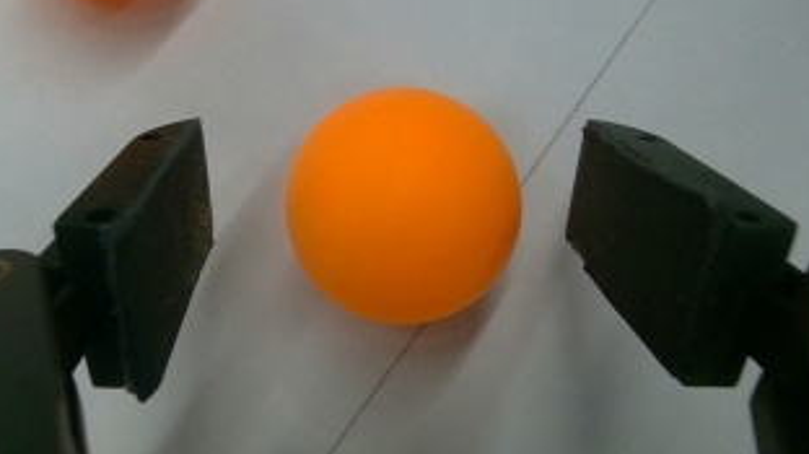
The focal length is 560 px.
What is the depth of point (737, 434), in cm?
10.8
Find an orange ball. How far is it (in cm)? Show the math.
Position in the image: (403, 188)
Opposite edges: (322, 123), (487, 288)
Span in pixels = sqrt((487 - 322)^2 + (288 - 123)^2) = 233 px
True span ≈ 3.7 cm
Distance = focal length * true span / span in pixels = 560 * 3.7 / 233 = 8.9 cm
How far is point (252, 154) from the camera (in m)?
0.12
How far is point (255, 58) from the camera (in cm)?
13.0
